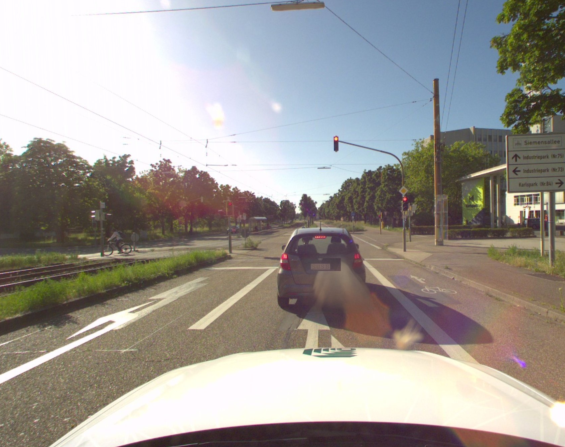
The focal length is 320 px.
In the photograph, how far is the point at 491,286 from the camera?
6899 millimetres

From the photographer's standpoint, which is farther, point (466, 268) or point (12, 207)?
point (12, 207)

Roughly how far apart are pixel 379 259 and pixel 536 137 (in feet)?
24.8

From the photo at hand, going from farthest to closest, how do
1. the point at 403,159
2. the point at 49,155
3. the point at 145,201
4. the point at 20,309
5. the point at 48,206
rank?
the point at 403,159, the point at 145,201, the point at 49,155, the point at 48,206, the point at 20,309

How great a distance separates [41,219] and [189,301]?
41635 millimetres

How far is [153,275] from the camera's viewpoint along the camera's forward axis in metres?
9.89

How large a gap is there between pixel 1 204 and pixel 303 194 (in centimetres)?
3812

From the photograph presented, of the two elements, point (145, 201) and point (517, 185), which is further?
point (145, 201)

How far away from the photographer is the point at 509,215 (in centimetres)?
7256

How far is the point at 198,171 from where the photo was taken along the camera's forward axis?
240ft

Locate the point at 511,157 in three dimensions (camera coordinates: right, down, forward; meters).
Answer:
(7.16, -2.03, 9.22)

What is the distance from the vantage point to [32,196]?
42.5 m

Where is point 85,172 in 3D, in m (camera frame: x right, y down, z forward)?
(-24.86, -6.49, 45.76)

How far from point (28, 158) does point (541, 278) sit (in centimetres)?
5038

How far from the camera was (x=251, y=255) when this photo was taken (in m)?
18.2

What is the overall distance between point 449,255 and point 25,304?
581 inches

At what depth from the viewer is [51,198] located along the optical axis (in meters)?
39.4

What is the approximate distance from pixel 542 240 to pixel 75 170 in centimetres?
5090

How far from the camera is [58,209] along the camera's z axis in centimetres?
4037

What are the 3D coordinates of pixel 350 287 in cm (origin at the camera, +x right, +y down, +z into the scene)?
(125, 113, 565)

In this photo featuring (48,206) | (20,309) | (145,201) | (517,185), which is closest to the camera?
(20,309)

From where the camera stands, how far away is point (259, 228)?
234 feet

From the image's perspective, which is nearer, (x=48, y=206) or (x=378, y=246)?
(x=378, y=246)
